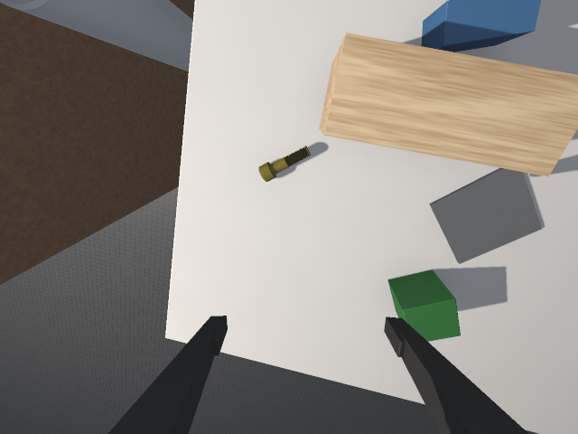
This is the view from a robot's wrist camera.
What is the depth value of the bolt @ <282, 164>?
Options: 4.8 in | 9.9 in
9.9 in
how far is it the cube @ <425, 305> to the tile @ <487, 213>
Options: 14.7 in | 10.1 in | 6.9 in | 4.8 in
4.8 in
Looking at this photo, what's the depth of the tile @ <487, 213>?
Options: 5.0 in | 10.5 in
10.5 in
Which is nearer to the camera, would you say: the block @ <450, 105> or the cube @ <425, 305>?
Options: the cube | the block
the block
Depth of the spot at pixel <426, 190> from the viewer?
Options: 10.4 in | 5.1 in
10.4 in
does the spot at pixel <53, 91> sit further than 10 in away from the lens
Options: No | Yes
Yes
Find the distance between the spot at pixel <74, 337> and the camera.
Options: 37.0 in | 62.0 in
62.0 in
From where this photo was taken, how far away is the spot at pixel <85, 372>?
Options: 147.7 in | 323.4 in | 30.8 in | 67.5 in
67.5 in
